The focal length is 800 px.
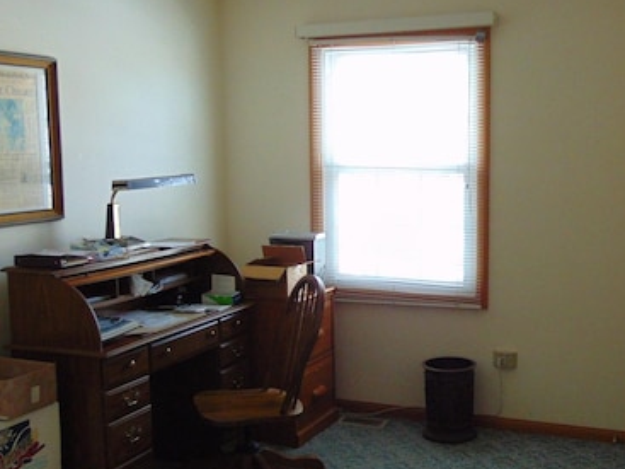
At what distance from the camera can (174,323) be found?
3.51 meters

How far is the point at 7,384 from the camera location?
112 inches

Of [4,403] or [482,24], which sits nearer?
[4,403]

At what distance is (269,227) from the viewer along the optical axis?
4732mm

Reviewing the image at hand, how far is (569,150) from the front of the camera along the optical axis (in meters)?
3.96

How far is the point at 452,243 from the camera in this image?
4290 mm

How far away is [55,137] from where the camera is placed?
3576mm

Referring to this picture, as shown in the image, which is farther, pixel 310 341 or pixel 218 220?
pixel 218 220

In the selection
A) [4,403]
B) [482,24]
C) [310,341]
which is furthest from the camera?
[482,24]

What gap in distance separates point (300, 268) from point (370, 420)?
3.25ft

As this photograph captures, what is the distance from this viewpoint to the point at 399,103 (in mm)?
4301

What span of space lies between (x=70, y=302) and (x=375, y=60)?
83.6 inches

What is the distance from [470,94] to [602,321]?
134 centimetres

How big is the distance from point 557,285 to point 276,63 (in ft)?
6.52

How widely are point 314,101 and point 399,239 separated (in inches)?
35.6

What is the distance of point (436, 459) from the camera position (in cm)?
385

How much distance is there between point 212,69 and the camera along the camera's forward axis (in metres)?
4.68

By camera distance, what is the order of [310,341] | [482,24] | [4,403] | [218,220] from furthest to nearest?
[218,220] > [482,24] > [310,341] > [4,403]

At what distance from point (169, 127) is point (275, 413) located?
1.74 meters

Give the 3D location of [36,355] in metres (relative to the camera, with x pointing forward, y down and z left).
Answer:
(3.17, 0.47, 1.06)

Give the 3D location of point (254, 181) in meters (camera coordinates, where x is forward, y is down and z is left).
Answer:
(4.74, -0.31, 0.34)

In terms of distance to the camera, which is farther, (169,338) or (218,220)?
(218,220)

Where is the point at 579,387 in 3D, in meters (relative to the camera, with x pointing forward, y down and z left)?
(4.07, 0.79, -1.38)
